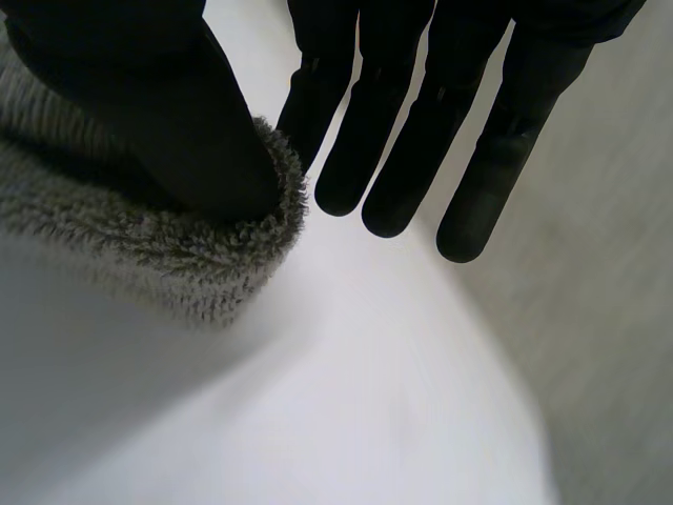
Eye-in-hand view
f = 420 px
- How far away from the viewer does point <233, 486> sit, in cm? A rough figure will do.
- That's 18 centimeters.
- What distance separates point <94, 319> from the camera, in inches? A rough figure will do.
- It's 7 inches away.
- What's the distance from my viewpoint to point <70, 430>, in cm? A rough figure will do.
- The camera is 15 centimeters from point <70, 430>.
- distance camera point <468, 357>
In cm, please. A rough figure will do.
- Close to 55 centimeters.
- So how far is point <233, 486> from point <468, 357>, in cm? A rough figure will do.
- Straight line: 43 centimeters.
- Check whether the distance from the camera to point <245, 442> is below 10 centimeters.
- No.
